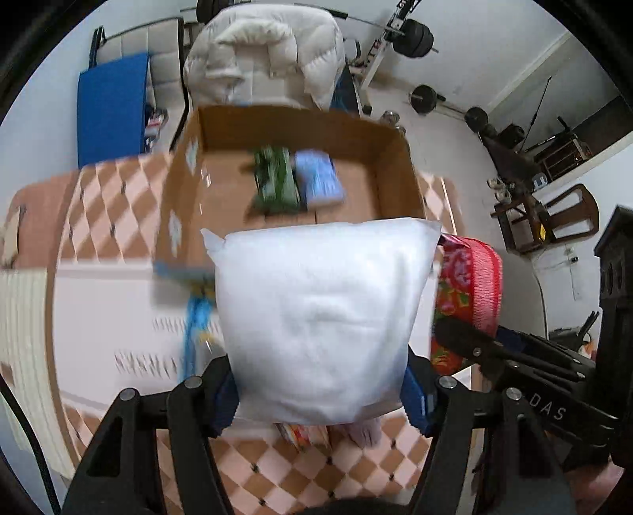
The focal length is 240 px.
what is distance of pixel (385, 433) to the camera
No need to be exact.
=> 0.33 meters.
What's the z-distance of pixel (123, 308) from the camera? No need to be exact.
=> 0.27 meters.
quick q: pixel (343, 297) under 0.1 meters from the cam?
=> Yes.
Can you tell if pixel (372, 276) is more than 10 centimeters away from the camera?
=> No.
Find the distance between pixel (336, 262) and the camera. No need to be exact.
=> 0.09 meters.
